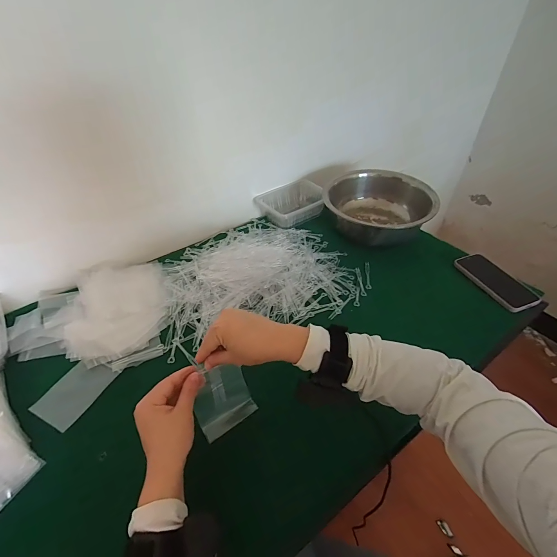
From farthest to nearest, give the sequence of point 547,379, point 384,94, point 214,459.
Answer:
1. point 547,379
2. point 384,94
3. point 214,459

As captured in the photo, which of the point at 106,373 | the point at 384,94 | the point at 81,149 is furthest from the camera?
the point at 384,94

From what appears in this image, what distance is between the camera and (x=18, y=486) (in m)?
0.393

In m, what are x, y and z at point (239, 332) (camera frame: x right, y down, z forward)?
(-0.046, 0.063, 0.362)

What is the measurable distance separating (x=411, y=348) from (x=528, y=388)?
1.322 metres

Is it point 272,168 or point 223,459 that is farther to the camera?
point 272,168

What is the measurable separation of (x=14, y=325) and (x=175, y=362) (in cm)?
31.5

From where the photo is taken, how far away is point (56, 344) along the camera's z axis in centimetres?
55.2

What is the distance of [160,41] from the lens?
77.0 centimetres

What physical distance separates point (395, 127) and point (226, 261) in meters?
0.785

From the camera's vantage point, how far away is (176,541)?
11.94 inches

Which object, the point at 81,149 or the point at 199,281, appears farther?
the point at 81,149

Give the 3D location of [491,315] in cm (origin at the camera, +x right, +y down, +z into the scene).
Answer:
(39.1, 6.9, 56.8)

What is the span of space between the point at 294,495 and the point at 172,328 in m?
0.338

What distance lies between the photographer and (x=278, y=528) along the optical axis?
0.433 meters

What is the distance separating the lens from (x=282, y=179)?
0.900 metres

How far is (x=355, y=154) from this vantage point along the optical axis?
118.1 centimetres

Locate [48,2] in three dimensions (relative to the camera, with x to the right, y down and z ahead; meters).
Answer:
(-0.509, -0.612, 0.686)

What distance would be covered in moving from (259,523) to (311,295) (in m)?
0.373

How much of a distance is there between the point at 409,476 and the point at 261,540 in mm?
741

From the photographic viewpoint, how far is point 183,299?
61.6 centimetres

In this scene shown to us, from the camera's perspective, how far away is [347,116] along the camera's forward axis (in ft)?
3.657
